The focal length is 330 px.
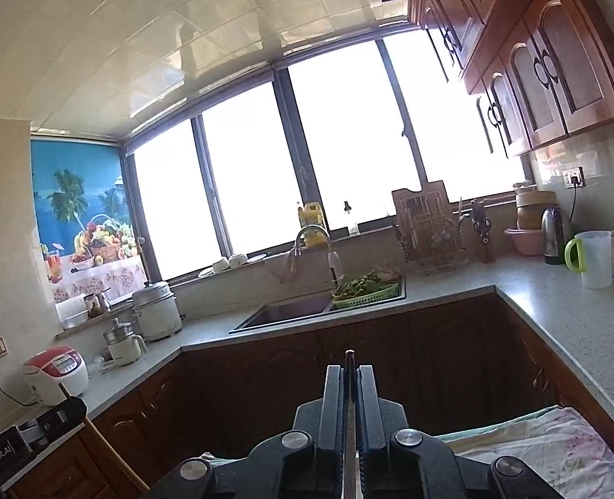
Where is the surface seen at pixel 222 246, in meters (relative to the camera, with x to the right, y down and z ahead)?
(-0.571, -0.028, 2.175)

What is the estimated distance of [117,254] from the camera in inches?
80.31

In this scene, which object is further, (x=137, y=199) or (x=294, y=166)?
(x=137, y=199)

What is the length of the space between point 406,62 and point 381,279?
1.35m

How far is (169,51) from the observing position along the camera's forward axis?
1.44 meters

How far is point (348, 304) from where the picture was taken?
1342 mm

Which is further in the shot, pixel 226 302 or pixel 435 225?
pixel 226 302

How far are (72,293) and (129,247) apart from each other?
0.65m

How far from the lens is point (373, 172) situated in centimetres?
185.9

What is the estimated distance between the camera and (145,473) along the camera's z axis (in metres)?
0.98

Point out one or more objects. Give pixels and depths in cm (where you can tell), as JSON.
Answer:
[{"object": "sink", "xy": [284, 310], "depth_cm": 176.3}, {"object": "kettle", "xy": [555, 236], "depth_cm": 100.6}, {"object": "pitcher", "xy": [594, 259], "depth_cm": 67.8}, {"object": "dish rack", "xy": [423, 233], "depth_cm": 145.5}, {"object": "rice cooker", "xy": [55, 375]}]

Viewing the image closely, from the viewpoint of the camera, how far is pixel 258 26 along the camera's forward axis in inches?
58.86

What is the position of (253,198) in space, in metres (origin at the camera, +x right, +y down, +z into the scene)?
(-0.350, -0.336, 2.106)

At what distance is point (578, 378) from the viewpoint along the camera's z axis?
0.42 m

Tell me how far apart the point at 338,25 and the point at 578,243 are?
1751 millimetres

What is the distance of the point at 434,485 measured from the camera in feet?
0.17

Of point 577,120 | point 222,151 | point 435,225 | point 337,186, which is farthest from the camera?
point 222,151

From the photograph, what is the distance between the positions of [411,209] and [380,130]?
0.63m
